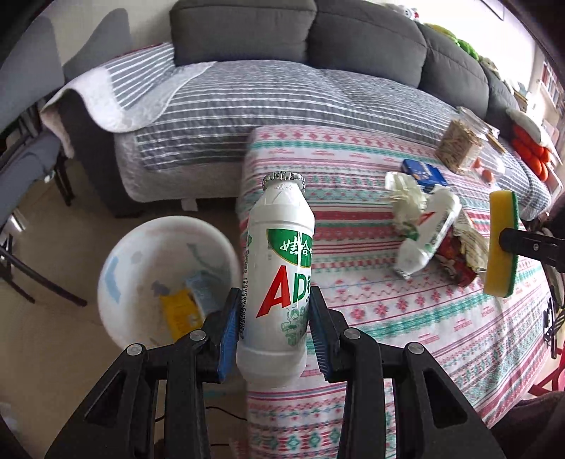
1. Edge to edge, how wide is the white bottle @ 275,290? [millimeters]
33 mm
